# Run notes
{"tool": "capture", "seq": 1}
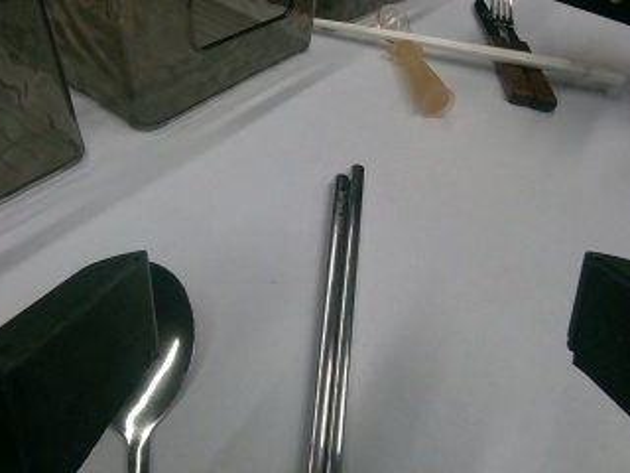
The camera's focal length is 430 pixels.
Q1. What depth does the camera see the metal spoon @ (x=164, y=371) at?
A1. It's about 13.3 centimetres away.

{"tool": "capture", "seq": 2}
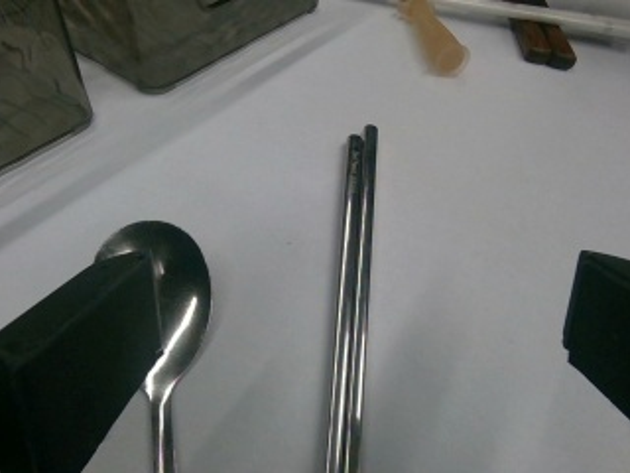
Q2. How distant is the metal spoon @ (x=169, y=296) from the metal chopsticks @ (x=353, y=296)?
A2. Best guess: 6.3 centimetres.

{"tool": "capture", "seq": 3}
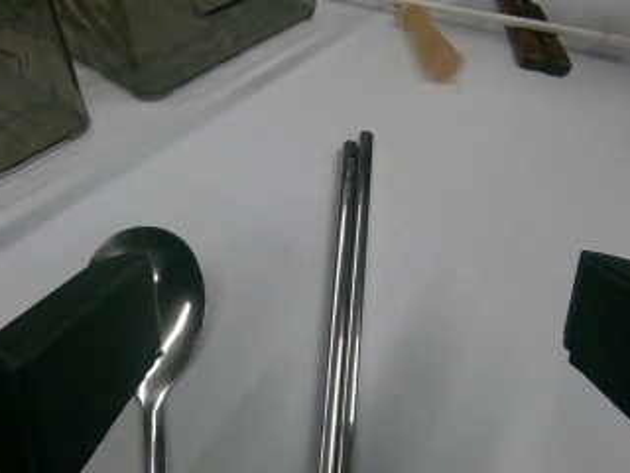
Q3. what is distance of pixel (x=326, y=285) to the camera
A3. Around 16.1 centimetres.

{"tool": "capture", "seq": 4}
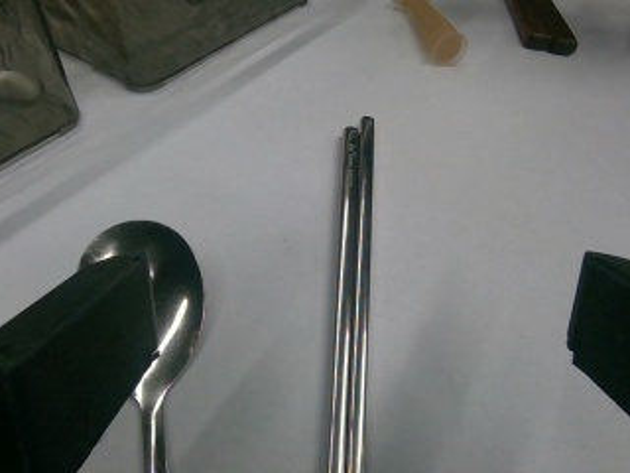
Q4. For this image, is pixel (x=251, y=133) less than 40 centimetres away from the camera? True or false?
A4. true

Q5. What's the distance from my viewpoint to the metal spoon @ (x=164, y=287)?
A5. The metal spoon @ (x=164, y=287) sits about 12.8 centimetres away.

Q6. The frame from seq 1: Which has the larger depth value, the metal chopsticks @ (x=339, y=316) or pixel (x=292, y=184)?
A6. Pixel (x=292, y=184) is more distant.

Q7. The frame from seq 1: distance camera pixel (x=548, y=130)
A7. Around 28.3 centimetres.

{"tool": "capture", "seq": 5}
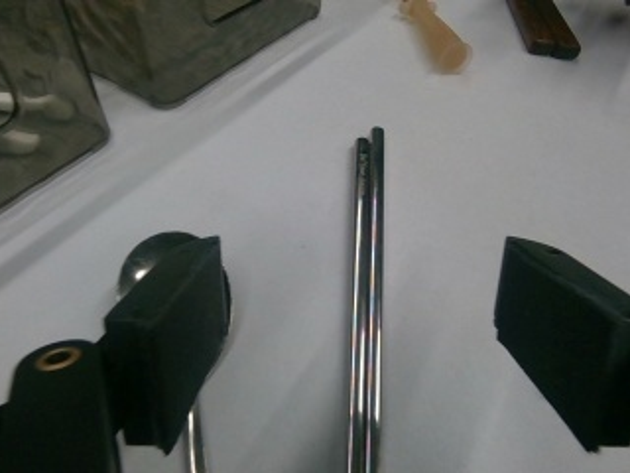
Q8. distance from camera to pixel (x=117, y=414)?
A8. 6.3 centimetres from the camera.

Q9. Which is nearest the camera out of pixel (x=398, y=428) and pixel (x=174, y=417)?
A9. That would be pixel (x=174, y=417).

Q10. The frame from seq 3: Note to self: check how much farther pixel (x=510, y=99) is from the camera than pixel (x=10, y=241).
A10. Pixel (x=510, y=99) sits 11.0 centimetres further back.

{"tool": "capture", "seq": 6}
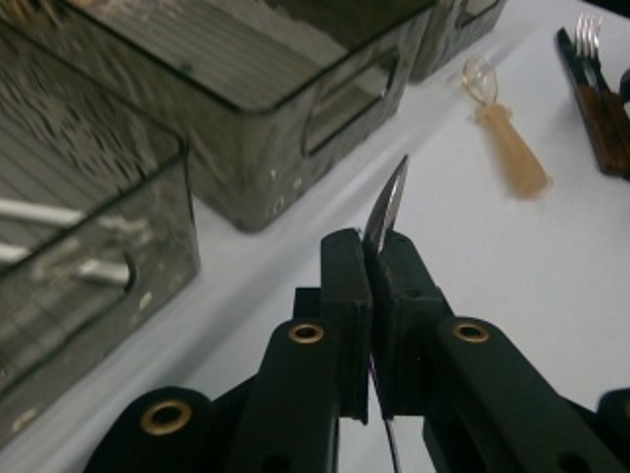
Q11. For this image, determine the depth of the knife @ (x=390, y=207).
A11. Depth: 11.2 centimetres.

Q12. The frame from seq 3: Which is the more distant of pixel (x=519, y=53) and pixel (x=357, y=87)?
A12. Looks like pixel (x=519, y=53).

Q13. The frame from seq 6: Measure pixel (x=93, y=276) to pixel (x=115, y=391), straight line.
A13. Roughly 5.2 centimetres.

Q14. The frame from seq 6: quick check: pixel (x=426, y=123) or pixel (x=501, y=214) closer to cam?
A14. Pixel (x=501, y=214) is nearer the lens.

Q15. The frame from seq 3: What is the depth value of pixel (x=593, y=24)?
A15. Estimated at 35.9 centimetres.

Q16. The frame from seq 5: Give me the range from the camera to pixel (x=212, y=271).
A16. Around 9.0 centimetres.

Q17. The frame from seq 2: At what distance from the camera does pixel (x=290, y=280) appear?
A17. About 15.8 centimetres from the camera.

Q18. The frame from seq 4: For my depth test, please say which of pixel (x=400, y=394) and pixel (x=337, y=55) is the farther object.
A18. Pixel (x=337, y=55).

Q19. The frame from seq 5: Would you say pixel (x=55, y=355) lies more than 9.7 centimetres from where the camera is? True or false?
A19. false

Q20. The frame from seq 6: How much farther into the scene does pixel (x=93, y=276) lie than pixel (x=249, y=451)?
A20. Around 14.2 centimetres, I think.

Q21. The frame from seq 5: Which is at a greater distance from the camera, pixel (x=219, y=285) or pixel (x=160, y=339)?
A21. pixel (x=219, y=285)

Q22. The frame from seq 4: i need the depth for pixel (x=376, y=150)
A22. 19.9 centimetres, roughly.

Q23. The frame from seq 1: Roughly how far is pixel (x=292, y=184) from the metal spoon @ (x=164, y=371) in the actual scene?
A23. Looks like 10.7 centimetres.

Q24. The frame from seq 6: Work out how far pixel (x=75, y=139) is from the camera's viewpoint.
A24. I'd estimate 20.2 centimetres.

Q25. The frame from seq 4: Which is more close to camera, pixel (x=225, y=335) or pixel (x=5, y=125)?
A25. Closer: pixel (x=225, y=335)

